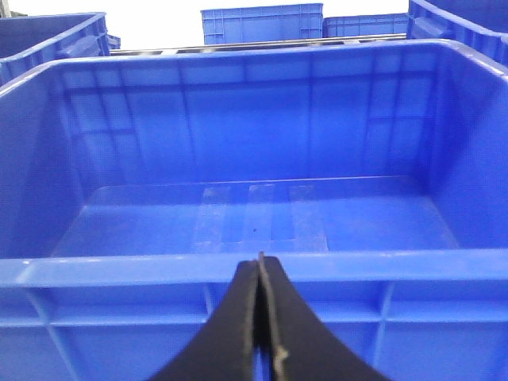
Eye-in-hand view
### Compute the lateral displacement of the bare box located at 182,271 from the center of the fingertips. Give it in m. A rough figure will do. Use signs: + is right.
-0.03

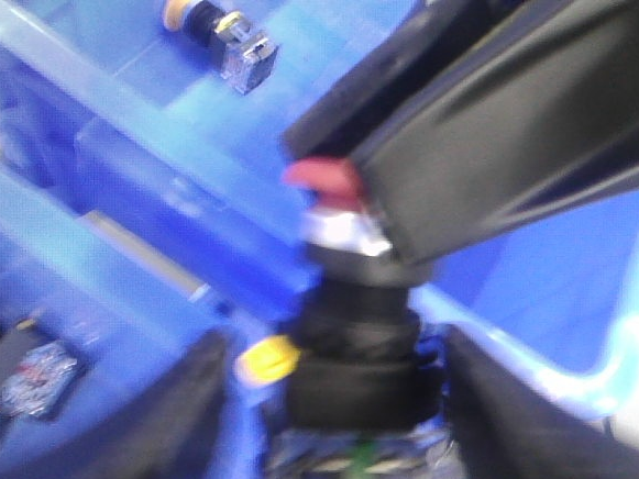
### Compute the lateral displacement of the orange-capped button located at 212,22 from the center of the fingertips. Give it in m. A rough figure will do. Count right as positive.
-0.07

